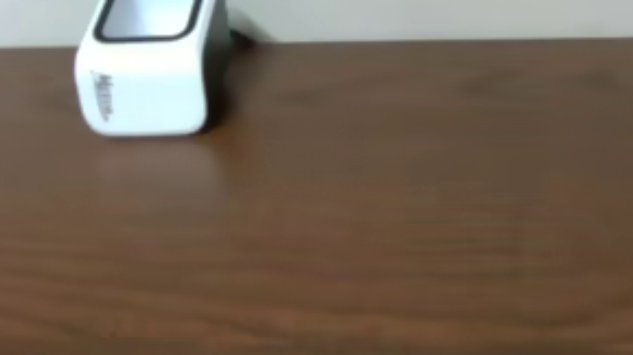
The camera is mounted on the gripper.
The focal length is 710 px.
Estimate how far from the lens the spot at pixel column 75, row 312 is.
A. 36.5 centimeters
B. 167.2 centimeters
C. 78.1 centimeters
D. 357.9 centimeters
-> A. 36.5 centimeters
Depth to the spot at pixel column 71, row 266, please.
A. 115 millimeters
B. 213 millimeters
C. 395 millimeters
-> C. 395 millimeters
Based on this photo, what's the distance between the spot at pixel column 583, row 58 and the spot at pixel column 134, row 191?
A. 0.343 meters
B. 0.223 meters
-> A. 0.343 meters
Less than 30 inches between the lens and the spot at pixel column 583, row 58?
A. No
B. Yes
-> B. Yes
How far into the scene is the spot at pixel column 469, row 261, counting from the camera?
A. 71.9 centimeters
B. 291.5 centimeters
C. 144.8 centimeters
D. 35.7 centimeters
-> D. 35.7 centimeters
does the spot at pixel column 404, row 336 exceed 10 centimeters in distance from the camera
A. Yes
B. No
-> A. Yes
